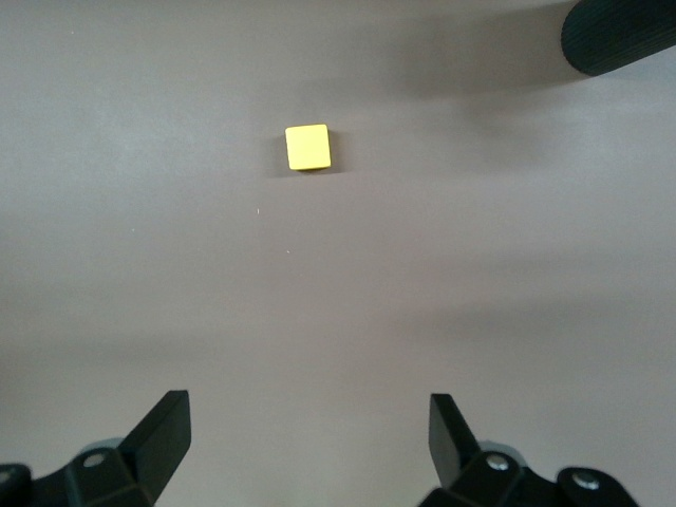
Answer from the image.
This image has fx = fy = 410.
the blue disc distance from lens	Can't see any blue disc.
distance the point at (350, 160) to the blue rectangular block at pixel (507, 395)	Blue rectangular block not found.
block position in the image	(307, 147)
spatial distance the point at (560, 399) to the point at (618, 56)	46.2 cm.
